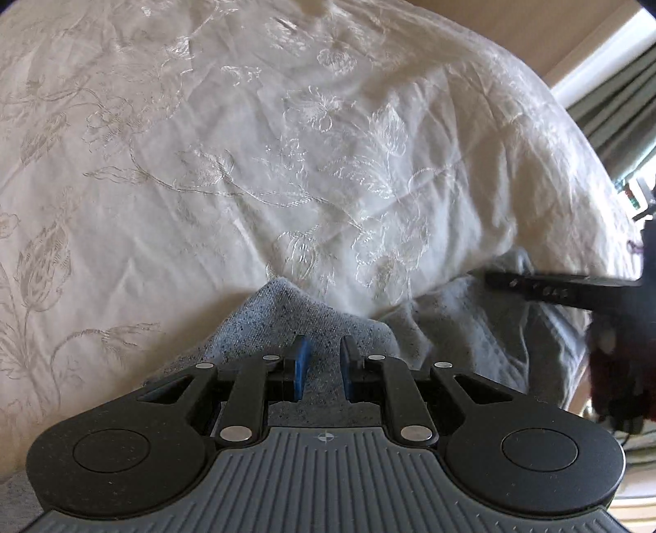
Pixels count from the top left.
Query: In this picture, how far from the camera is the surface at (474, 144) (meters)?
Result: 0.294
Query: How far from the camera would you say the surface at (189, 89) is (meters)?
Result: 0.220
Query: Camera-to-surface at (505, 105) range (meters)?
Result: 0.298
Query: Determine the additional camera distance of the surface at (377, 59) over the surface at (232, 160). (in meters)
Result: 0.096
